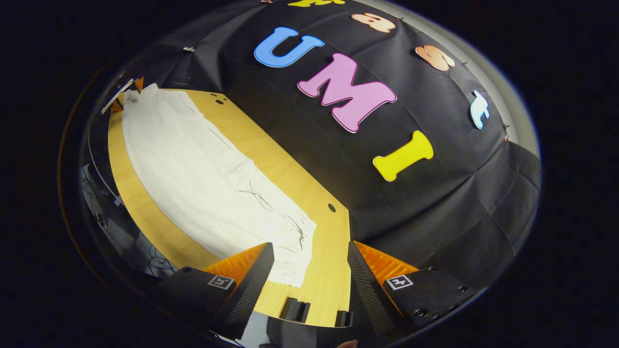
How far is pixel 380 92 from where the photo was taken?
0.506 meters

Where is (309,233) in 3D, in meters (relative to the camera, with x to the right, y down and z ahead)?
(-0.002, 0.186, 0.432)

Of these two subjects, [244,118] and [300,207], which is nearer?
[300,207]

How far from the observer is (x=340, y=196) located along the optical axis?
0.853 meters

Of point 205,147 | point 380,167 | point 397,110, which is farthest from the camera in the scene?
point 380,167

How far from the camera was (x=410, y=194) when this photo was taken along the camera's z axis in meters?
0.706

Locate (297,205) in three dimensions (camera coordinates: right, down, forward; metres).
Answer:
(-0.045, 0.109, 0.535)

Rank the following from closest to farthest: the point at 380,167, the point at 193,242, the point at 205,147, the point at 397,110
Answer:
the point at 193,242
the point at 205,147
the point at 397,110
the point at 380,167

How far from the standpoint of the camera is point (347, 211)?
0.852m

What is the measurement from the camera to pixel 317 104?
2.032 ft

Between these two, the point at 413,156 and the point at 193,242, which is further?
the point at 413,156

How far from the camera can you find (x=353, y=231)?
93.1 centimetres

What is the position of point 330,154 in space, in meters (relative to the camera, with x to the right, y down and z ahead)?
(0.095, -0.129, 0.736)

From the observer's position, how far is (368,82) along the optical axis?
49.6 centimetres

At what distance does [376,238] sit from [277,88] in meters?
1.103

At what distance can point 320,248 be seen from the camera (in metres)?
0.435

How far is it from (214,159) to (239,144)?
0.623 ft

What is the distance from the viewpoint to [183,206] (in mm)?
207

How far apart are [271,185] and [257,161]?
130 mm

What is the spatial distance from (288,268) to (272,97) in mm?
791

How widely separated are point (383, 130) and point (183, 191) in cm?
72.6

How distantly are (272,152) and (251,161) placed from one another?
0.669ft

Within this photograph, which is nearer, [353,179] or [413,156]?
[413,156]
